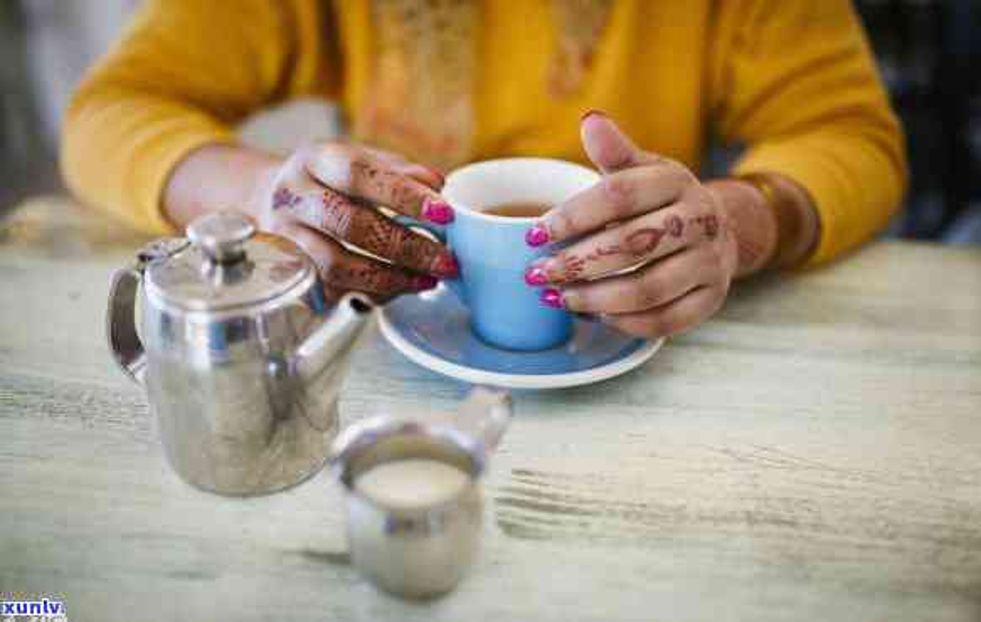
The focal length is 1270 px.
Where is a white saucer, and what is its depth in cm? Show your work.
Pixel: (497, 367)
Edges: (382, 330), (641, 363)
Apparent size = sqrt((641 - 382)^2 + (363 - 330)^2) = 261 px
True size: about 14.5 cm
Depth = focal length * true size / apparent size = 1270 * 14.5 / 261 = 70.6 cm
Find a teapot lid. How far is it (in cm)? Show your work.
Pixel: (228, 266)
Edges: (147, 276), (308, 258)
Apparent size = sqrt((308 - 147)^2 + (276 - 258)^2) = 162 px
True size: about 7.2 cm
Depth = focal length * true size / apparent size = 1270 * 7.2 / 162 = 56.4 cm
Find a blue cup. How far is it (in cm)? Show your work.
Pixel: (505, 247)
Edges: (503, 160), (507, 348)
Apparent size = sqrt((507 - 503)^2 + (348 - 160)^2) = 188 px
True size: about 10.3 cm
Depth = focal length * true size / apparent size = 1270 * 10.3 / 188 = 69.6 cm
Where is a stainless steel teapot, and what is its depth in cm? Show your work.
Pixel: (234, 353)
Edges: (187, 229), (288, 484)
Apparent size = sqrt((288 - 187)^2 + (484 - 229)^2) = 274 px
True size: about 12.5 cm
Depth = focal length * true size / apparent size = 1270 * 12.5 / 274 = 57.9 cm
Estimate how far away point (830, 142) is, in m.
0.86
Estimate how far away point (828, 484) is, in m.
0.63
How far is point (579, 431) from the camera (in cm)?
66.1
